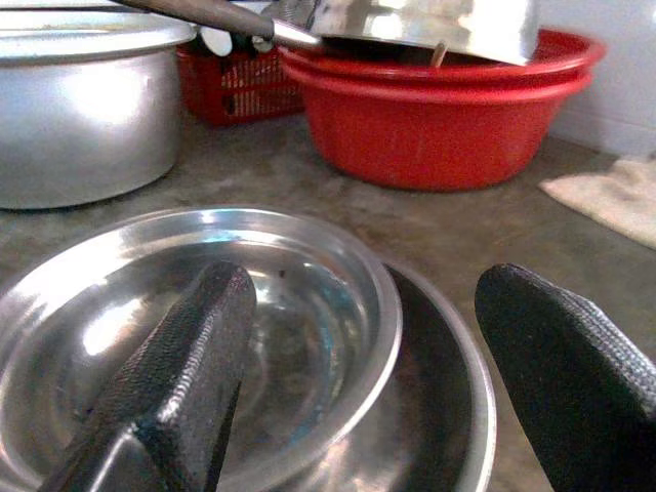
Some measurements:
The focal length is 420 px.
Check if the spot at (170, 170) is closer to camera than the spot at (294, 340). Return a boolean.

false

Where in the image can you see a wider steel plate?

(451, 380)

